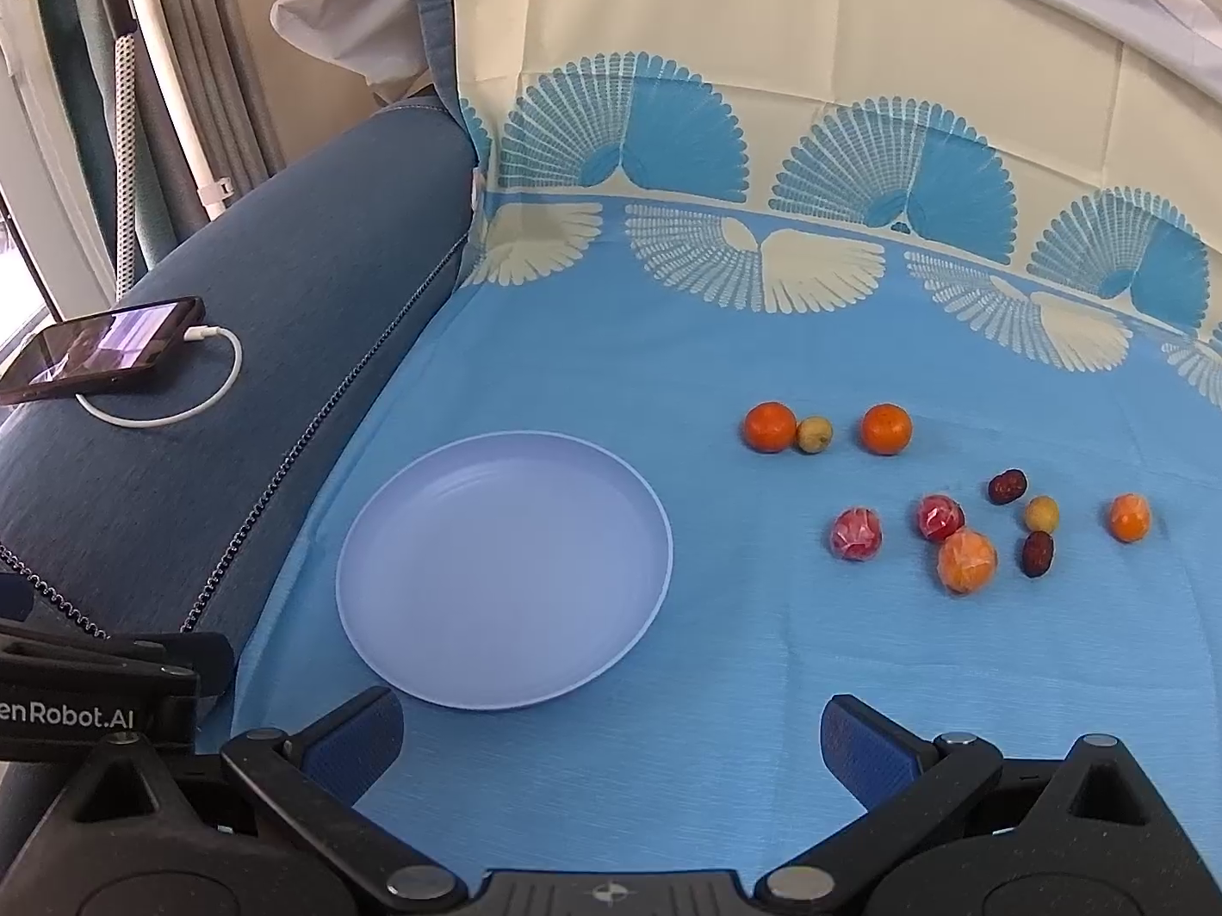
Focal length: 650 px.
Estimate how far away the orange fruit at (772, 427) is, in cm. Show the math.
True size: about 3.9 cm
Edges: (742, 427), (797, 427)
Apparent size = 797 - 742 = 55 px
Distance = focal length * true size / apparent size = 650 * 3.9 / 55 = 46.1 cm
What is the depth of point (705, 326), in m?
0.546
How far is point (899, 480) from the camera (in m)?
0.428
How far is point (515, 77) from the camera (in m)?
0.542
